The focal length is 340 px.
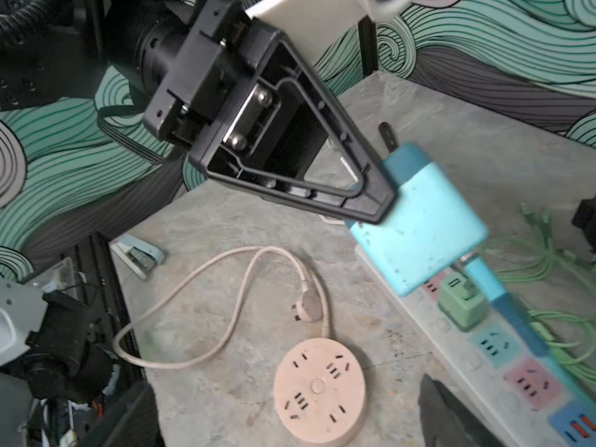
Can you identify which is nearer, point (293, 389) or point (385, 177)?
point (385, 177)

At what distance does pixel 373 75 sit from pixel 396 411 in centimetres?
67.9

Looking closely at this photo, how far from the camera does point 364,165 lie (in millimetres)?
133

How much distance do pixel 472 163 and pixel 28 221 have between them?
2.565ft

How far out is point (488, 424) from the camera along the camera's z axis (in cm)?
35.2

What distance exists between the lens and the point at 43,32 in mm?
165

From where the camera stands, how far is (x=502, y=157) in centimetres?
56.2

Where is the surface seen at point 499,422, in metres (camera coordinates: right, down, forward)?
(0.183, 0.169, 0.331)

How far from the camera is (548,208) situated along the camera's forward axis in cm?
48.8

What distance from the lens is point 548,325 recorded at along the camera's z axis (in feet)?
1.304

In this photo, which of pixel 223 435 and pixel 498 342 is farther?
pixel 223 435

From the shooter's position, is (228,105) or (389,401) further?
(389,401)

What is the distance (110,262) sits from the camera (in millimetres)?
626

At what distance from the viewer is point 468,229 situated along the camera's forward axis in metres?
0.125

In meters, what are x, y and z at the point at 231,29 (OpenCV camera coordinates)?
(-0.028, -0.076, 0.139)

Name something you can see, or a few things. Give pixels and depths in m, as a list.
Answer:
- plug [425,226]: 0.129 m
- green adapter [461,305]: 0.356 m
- teal socket [493,341]: 0.370 m
- strip [533,433]: 0.318 m
- prong [387,137]: 0.646 m
- pink socket [529,380]: 0.343 m

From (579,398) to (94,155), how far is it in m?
0.739

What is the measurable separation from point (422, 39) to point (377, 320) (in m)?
0.563
